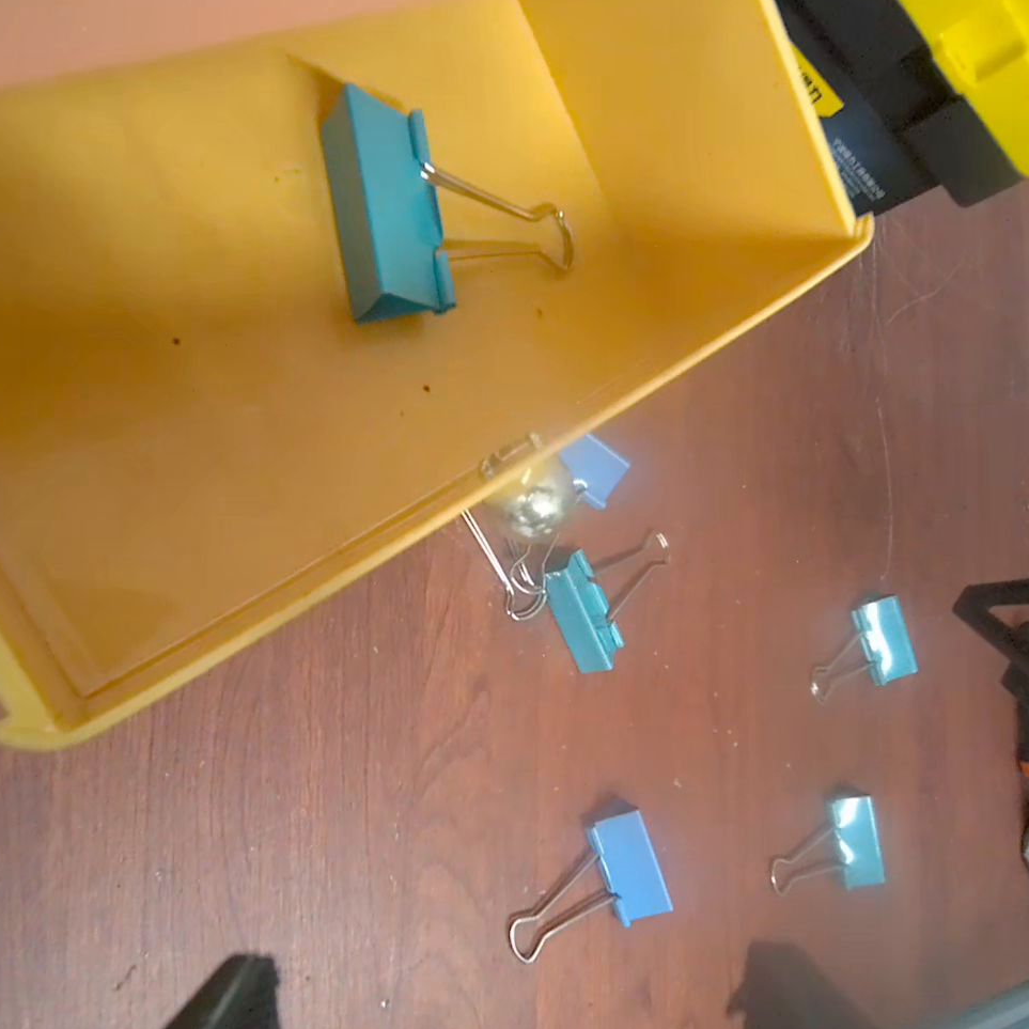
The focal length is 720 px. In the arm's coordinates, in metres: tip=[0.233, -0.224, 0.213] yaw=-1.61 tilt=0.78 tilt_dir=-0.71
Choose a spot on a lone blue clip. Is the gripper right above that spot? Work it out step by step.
Lone blue clip: pixel (627, 867)
Going straight down, the gripper lands at: (235, 760)
Error right in the picture ~ 0.177 m
Error up in the picture ~ -0.059 m
Picture right, in the arm's axes = (cos(yaw), sin(yaw)) = (cos(-1.61), sin(-1.61)) = (-0.039, -0.999)
Picture up, in the arm's axes = (-sin(yaw), cos(yaw)) = (0.999, -0.039)
Move = error right * picture right + error up * picture up = 0.177 * (-0.039, -0.999) + (-0.059) * (0.999, -0.039) = (-0.066, -0.175) m
Target = tip + move = (0.233, -0.224) + (-0.066, -0.175) = (0.167, -0.399) m
Distance to move = sqrt((-0.066)**2 + (-0.175)**2) = 0.187 m
Lined up (within 0.02 m)? 0.187 >= 0.02, so no
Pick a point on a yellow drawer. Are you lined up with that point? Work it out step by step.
Yellow drawer: pixel (62, 349)
Going straight down, the gripper lands at: (235, 760)
Error right in the picture ~ -0.059 m
Error up in the picture ~ 0.101 m
Picture right, in the arm's axes = (cos(yaw), sin(yaw)) = (cos(-1.61), sin(-1.61)) = (-0.039, -0.999)
Picture up, in the arm's axes = (-sin(yaw), cos(yaw)) = (0.999, -0.039)
Move = error right * picture right + error up * picture up = -0.059 * (-0.039, -0.999) + 0.101 * (0.999, -0.039) = (0.103, 0.055) m
Target = tip + move = (0.233, -0.224) + (0.103, 0.055) = (0.336, -0.169) m
Distance to move = sqrt(0.103**2 + 0.055**2) = 0.117 m
Lined up (within 0.02 m)? 0.117 >= 0.02, so no
